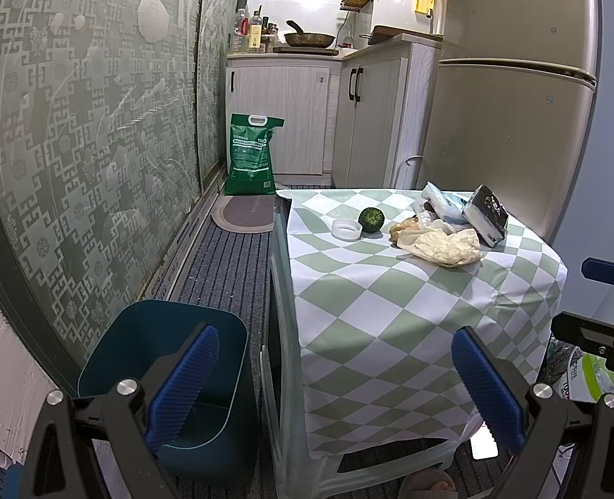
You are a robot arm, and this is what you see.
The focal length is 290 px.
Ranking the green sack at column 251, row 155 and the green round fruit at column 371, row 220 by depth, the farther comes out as the green sack.
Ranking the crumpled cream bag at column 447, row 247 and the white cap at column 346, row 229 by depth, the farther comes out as the white cap.
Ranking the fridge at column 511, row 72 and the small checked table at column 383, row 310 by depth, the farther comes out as the fridge.
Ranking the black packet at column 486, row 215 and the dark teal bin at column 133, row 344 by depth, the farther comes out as the dark teal bin.
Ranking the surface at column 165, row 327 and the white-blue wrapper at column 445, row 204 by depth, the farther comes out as the surface at column 165, row 327.
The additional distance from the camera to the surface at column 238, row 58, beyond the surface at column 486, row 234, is 95cm.
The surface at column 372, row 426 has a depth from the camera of 24cm.
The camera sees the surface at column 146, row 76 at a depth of 53cm.
